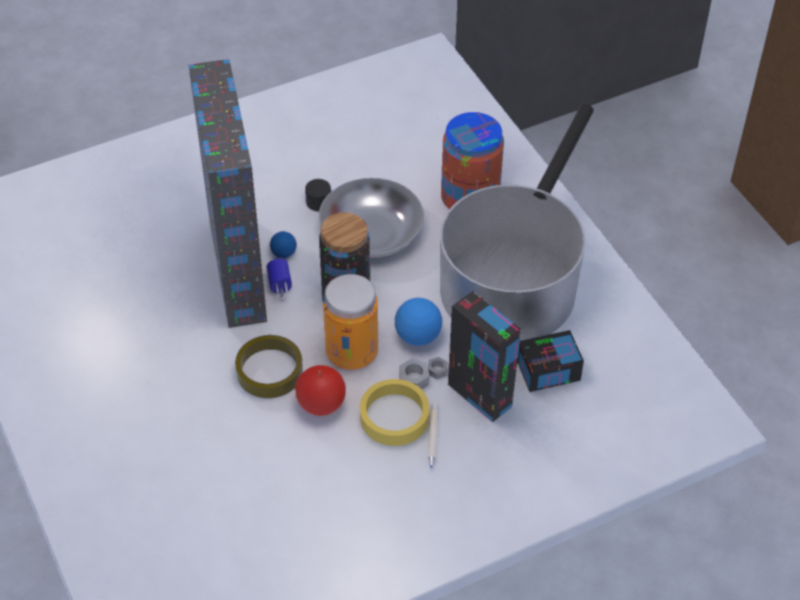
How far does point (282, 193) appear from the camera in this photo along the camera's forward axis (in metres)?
2.275

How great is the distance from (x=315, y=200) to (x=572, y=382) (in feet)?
1.582

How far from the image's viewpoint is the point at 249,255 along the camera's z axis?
2.000 meters

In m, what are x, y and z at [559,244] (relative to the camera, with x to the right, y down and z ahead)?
(0.230, -0.080, 2.163)

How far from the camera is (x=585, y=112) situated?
7.171ft

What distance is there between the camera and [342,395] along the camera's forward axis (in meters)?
1.984

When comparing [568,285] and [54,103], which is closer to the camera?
[568,285]

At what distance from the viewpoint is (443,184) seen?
7.312 ft

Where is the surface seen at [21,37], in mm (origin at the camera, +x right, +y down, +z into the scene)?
(-967, -671, 3838)

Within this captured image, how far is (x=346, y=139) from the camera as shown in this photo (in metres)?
2.351

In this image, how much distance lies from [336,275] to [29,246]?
0.484m

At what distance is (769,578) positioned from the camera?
284.7 cm

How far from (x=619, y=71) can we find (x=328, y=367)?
1.875 meters

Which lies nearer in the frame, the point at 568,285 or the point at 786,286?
the point at 568,285

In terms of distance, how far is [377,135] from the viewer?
2357 millimetres

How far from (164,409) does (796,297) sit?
1.750 metres

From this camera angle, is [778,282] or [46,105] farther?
[46,105]
